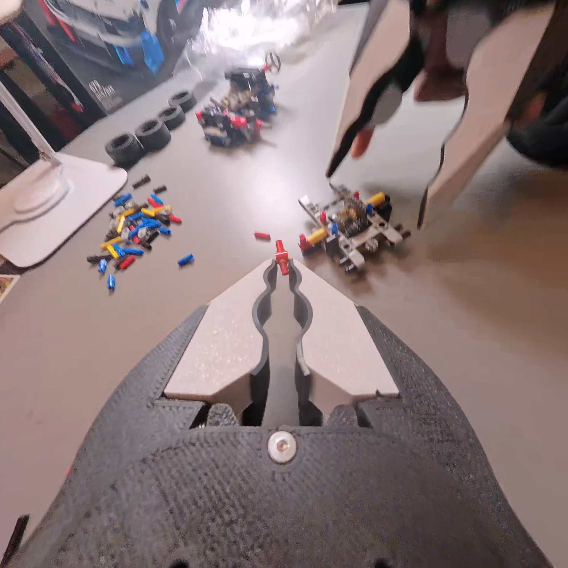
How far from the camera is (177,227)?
0.254 m

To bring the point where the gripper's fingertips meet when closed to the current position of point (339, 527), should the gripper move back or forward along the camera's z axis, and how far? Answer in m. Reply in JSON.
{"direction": "back", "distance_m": 0.113}

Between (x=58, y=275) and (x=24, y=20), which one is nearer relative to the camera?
(x=58, y=275)

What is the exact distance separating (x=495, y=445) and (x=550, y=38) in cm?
19.4

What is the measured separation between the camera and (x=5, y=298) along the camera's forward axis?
0.827 ft

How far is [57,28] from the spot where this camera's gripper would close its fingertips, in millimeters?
520

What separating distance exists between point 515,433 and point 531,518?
0.112 ft

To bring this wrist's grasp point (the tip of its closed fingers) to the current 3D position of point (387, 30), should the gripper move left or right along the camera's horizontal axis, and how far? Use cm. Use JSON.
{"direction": "right", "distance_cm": 6.3}

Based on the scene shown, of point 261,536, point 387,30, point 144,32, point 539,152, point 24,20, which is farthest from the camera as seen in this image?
point 144,32

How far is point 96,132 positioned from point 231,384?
1.777 feet

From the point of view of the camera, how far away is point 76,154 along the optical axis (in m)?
0.385

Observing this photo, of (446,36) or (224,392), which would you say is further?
(446,36)

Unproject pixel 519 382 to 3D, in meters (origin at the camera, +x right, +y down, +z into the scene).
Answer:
(0.133, 0.056, 0.135)

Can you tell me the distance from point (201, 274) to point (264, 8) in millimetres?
481

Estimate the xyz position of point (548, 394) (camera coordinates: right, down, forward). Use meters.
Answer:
(0.145, 0.060, 0.130)

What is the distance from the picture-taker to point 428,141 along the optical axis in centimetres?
24.2

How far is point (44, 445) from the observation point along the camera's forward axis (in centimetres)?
16.9

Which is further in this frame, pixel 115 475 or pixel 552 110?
pixel 552 110

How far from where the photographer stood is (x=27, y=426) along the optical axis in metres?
0.179

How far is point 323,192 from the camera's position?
238 mm

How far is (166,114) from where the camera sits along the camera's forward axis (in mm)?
372

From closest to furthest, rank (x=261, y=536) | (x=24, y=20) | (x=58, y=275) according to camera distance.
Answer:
(x=261, y=536)
(x=58, y=275)
(x=24, y=20)

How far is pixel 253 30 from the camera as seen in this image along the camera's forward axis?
1.278 feet

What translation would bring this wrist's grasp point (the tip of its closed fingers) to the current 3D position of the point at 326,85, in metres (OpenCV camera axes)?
(0.059, -0.266, 0.183)

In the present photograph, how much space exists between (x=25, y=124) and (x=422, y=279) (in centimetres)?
50.7

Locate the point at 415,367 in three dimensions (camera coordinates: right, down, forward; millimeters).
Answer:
(40, 25, 72)

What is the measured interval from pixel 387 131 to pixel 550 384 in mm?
262
